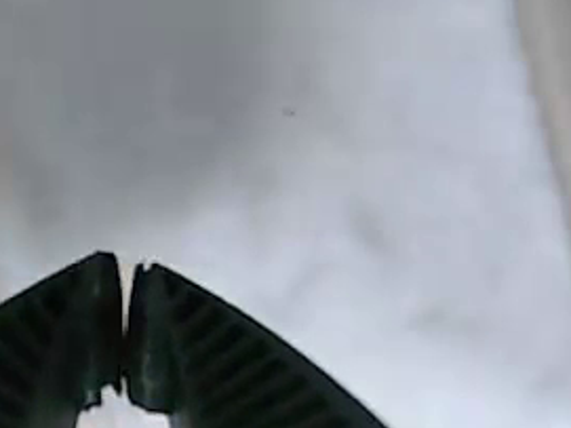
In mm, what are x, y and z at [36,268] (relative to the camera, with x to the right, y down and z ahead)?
(-37, 8, 139)

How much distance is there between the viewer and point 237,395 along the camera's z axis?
105 mm

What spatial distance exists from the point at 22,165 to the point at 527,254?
0.268 ft

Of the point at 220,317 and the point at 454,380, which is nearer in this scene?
the point at 220,317

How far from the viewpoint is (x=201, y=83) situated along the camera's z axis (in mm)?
139

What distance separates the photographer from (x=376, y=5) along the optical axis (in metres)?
0.14

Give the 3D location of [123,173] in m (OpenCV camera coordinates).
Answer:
(-0.024, -0.006, 0.139)

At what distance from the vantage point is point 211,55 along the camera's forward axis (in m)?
0.14

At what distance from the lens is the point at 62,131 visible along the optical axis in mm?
135

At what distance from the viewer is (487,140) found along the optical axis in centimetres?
15.3

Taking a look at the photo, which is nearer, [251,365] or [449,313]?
[251,365]

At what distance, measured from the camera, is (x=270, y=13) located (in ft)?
0.46

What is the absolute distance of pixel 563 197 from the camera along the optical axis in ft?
0.52

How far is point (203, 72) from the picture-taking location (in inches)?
5.44

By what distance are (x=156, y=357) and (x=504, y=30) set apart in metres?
0.07

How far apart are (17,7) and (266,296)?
5.8 cm

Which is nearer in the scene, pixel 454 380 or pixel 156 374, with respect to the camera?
pixel 156 374

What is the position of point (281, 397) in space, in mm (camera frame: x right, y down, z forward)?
(-1, 20, 105)

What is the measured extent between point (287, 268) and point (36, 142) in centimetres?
4.4

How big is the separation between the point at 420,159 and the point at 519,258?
2.4cm

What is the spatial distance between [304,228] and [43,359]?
53mm
